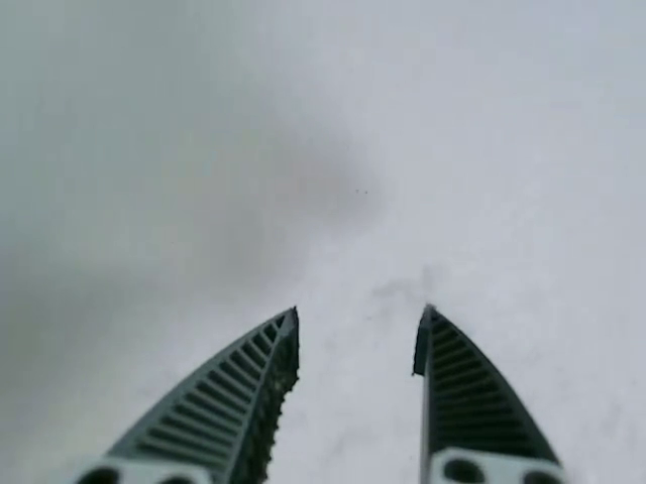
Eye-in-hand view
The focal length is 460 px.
Say whether the point at column 324, row 334 is located less than 39 centimetres from the camera that shot this. Yes or no?

yes

If you measured straight from the point at column 549, row 435 to the point at column 405, row 89 with a ruler, what would you get? Reply in plain English.

A string stretched from the point at column 549, row 435 to the point at column 405, row 89 would measure 14.2 centimetres.

Checking: how far is the point at column 524, row 26 from my camera right now? Reply in plain English.

From the viewpoint of this photo, the point at column 524, row 26 is 17.1 centimetres away.

Compute the depth of the point at column 599, row 233 in camera coordinates. Reply in plain English.

The z-distance from the camera to the point at column 599, row 233 is 18.0 centimetres.

How far is the point at column 554, row 140 from me, looking through this camera? Reply in plain English.

Measured from the camera, the point at column 554, row 140 is 17.4 centimetres away.

What distance is the point at column 405, row 89 from the camera at? Reply in plain English.

The point at column 405, row 89 lies at roughly 16.3 centimetres from the camera.

